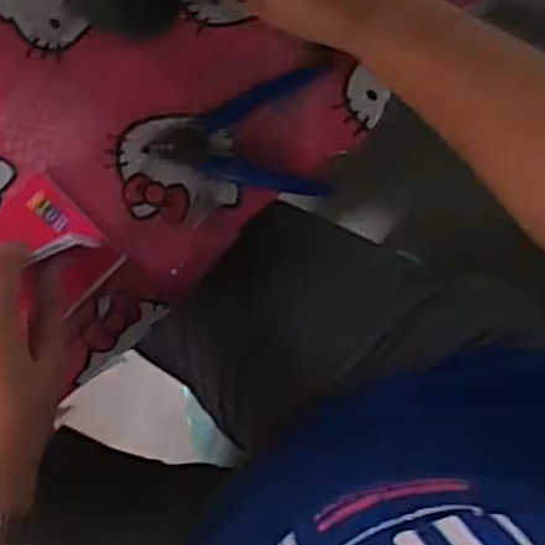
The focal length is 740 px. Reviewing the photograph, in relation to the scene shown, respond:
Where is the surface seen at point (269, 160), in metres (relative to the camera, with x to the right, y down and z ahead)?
(-0.003, -0.076, 0.495)

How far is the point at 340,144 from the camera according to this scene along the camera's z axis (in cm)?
49.9

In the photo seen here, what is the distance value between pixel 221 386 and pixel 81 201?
164 mm

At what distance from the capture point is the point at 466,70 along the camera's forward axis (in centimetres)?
41.4

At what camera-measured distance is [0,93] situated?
1.596ft

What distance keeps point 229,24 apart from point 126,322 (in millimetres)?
213

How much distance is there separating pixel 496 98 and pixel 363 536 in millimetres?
241

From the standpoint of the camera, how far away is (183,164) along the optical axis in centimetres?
49.4

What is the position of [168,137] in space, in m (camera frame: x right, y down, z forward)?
(-0.071, -0.093, 0.493)

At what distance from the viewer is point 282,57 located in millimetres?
494

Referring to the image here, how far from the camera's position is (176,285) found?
0.496m

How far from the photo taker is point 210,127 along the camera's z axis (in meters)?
0.494

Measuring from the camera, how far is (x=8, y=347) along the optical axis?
1.286 feet

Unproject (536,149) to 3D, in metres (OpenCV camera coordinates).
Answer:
(0.135, -0.065, 0.388)

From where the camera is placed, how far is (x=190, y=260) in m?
0.495

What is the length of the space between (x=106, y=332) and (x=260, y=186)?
0.461 feet
